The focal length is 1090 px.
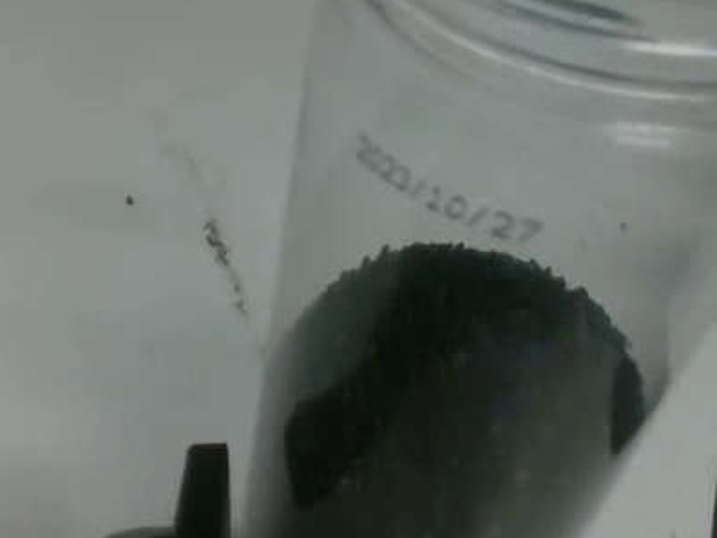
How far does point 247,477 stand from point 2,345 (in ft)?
0.248

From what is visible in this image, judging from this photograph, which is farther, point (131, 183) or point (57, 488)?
point (131, 183)

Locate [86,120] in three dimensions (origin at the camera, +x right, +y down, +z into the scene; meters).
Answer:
(-0.089, -0.049, 0.355)

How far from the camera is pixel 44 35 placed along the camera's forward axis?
384 mm

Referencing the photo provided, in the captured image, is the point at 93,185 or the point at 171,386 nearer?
the point at 171,386

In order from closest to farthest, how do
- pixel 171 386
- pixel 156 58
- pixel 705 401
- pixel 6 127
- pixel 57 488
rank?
1. pixel 57 488
2. pixel 171 386
3. pixel 705 401
4. pixel 6 127
5. pixel 156 58

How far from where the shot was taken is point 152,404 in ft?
0.919

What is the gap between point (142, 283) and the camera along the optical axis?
30.9cm

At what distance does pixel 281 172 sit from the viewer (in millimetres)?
352

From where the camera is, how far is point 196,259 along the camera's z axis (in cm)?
31.9

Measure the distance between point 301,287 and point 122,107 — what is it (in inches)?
3.82

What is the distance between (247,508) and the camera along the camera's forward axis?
0.862 feet

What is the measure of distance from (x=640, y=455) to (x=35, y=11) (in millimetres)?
258

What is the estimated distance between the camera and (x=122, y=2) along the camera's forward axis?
1.331ft

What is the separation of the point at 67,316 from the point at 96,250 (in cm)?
2.7

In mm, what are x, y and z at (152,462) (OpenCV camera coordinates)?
(-51, 48, 267)

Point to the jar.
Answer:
[518,263]

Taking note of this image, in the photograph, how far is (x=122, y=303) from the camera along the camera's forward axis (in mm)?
302
